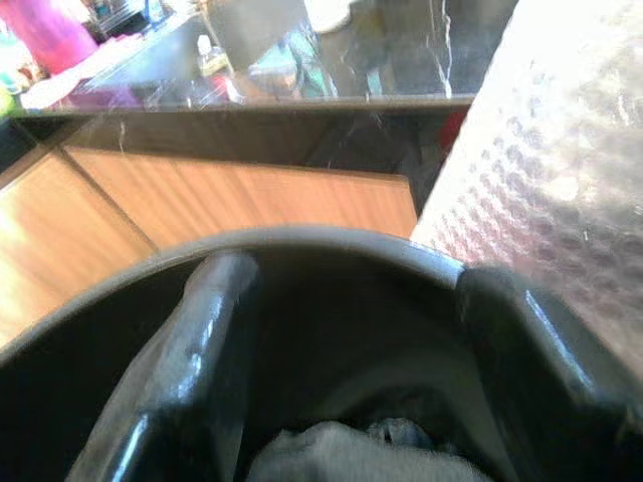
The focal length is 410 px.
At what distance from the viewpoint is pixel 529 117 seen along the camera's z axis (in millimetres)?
140

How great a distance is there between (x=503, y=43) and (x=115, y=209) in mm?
1161

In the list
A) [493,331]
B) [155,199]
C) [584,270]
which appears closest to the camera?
[493,331]

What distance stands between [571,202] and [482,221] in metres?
0.046

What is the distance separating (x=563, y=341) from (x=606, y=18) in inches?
3.59

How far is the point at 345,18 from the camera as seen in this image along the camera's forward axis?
0.528 metres

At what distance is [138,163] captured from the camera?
2.769 feet

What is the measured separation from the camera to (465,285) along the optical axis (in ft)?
0.319

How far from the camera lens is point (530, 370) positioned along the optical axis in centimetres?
6.8

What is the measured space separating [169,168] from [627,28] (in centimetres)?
78.6

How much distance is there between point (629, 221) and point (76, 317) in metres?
0.217

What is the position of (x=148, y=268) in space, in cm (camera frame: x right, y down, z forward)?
(-7.9, 1.3, 18.1)

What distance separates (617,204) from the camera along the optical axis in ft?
0.373

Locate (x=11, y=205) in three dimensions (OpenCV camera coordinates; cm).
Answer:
(-73.2, -8.2, 94.5)

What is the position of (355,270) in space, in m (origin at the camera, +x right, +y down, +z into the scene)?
(0.011, 0.011, 0.143)

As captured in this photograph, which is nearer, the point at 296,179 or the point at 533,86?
the point at 533,86

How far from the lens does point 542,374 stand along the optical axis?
0.214 ft

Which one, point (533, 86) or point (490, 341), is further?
point (533, 86)

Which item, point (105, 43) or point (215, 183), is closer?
point (215, 183)

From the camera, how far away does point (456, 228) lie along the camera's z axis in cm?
19.2

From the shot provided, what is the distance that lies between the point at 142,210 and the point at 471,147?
3.341 ft

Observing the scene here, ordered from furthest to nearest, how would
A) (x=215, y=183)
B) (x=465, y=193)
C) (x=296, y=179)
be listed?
(x=215, y=183)
(x=296, y=179)
(x=465, y=193)

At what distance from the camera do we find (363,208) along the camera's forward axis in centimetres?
52.3
